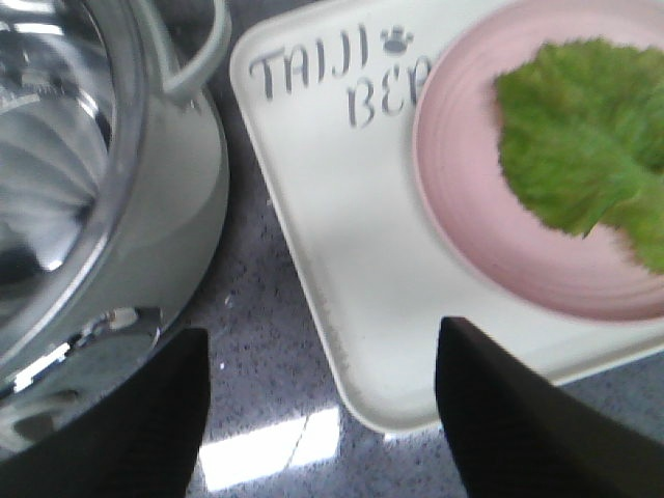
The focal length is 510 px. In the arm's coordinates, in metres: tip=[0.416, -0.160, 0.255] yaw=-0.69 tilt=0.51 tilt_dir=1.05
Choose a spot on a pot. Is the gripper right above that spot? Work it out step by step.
Pot: pixel (114, 182)
Spot straight below the gripper: (343, 319)
Gap right in the picture ≈ -0.081 m
Gap up in the picture ≈ 0.056 m
Picture right, in the arm's axes = (cos(yaw), sin(yaw)) = (cos(-0.69), sin(-0.69)) = (0.771, -0.637)
Picture up, in the arm's axes = (-sin(yaw), cos(yaw)) = (0.637, 0.771)
Move = gap right * picture right + gap up * picture up = -0.081 * (0.771, -0.637) + 0.056 * (0.637, 0.771) = (-0.027, 0.095) m
New position = tip + move = (0.416, -0.160) + (-0.027, 0.095) = (0.389, -0.065) m
Distance to move = sqrt((-0.027)^2 + 0.095^2) = 0.099 m
Lined up (within 0.02 m)? 0.099 >= 0.02, so no
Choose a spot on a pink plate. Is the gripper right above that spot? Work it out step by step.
Pink plate: pixel (582, 277)
Spot straight below the gripper: (343, 319)
Gap right in the picture ≈ 0.136 m
Gap up in the picture ≈ 0.025 m
Picture right, in the arm's axes = (cos(yaw), sin(yaw)) = (cos(-0.69), sin(-0.69)) = (0.771, -0.637)
Picture up, in the arm's axes = (-sin(yaw), cos(yaw)) = (0.637, 0.771)
Move = gap right * picture right + gap up * picture up = 0.136 * (0.771, -0.637) + 0.025 * (0.637, 0.771) = (0.121, -0.067) m
New position = tip + move = (0.416, -0.160) + (0.121, -0.067) = (0.537, -0.227) m
Distance to move = sqrt(0.121^2 + (-0.067)^2) = 0.138 m
Lined up (within 0.02 m)? 0.138 >= 0.02, so no
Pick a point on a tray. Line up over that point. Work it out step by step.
Tray: pixel (328, 77)
Spot straight below the gripper: (343, 319)
Gap right in the picture ≈ -0.010 m
Gap up in the picture ≈ 0.153 m
Picture right, in the arm's axes = (cos(yaw), sin(yaw)) = (cos(-0.69), sin(-0.69)) = (0.771, -0.637)
Picture up, in the arm's axes = (-sin(yaw), cos(yaw)) = (0.637, 0.771)
Move = gap right * picture right + gap up * picture up = -0.010 * (0.771, -0.637) + 0.153 * (0.637, 0.771) = (0.090, 0.124) m
New position = tip + move = (0.416, -0.160) + (0.090, 0.124) = (0.506, -0.036) m
Distance to move = sqrt(0.090^2 + 0.124^2) = 0.153 m
Lined up already (within 0.02 m)? 0.153 >= 0.02, so no
